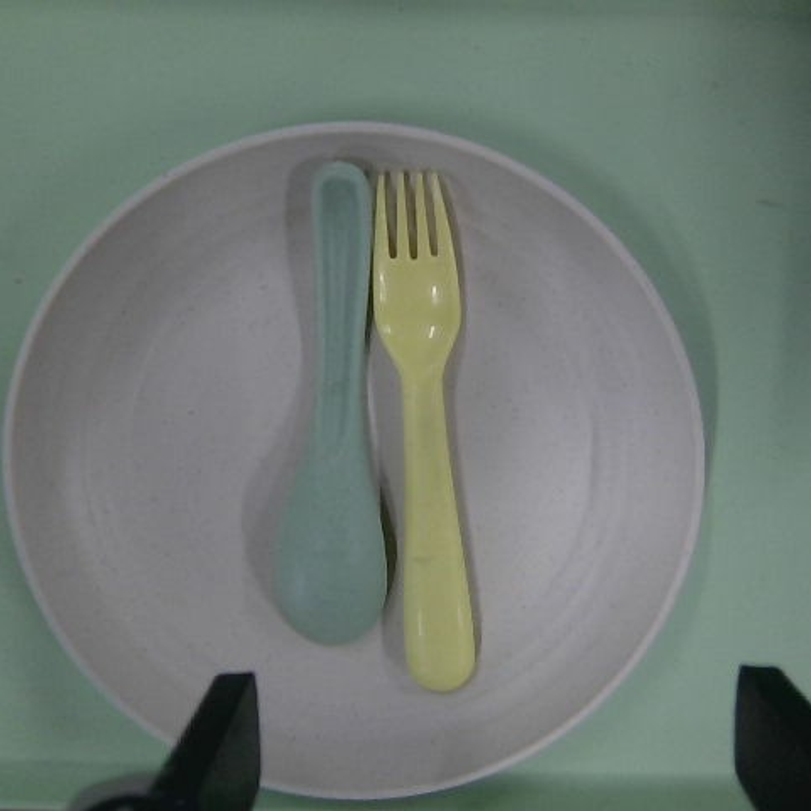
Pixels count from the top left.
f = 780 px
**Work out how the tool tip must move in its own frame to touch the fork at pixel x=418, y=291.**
left 1.7cm, then up 8.4cm, then forward 7.7cm

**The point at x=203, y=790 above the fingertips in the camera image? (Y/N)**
N

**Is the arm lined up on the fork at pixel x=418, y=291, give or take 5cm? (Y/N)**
N

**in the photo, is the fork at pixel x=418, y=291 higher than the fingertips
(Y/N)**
Y

